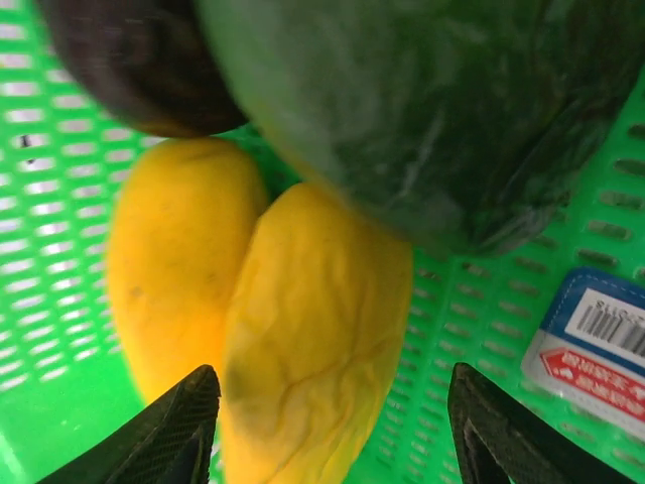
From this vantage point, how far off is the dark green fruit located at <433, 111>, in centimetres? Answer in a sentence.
Seen from the camera, the dark green fruit located at <433, 111> lies at a depth of 5.0 centimetres.
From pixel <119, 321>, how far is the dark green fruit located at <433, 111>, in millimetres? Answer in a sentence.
The 3D distance between pixel <119, 321> and the dark green fruit located at <433, 111> comes to 112 millimetres.
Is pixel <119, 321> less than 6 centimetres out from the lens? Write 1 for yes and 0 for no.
0
